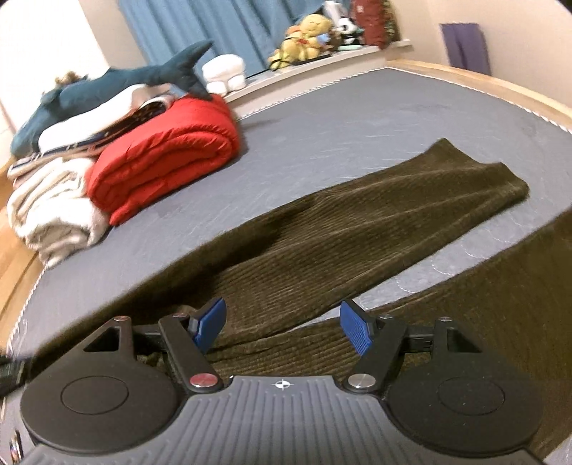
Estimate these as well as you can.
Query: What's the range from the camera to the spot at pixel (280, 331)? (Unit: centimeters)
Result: roughly 32.0 cm
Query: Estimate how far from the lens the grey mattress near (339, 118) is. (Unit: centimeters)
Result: roughly 78.7 cm
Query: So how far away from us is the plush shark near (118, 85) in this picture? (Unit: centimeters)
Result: roughly 76.5 cm
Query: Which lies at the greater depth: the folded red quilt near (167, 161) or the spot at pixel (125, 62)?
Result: the spot at pixel (125, 62)
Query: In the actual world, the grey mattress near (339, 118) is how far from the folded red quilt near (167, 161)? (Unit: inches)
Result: roughly 22.5 in
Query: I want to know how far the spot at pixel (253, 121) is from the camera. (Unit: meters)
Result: roughly 1.141 m
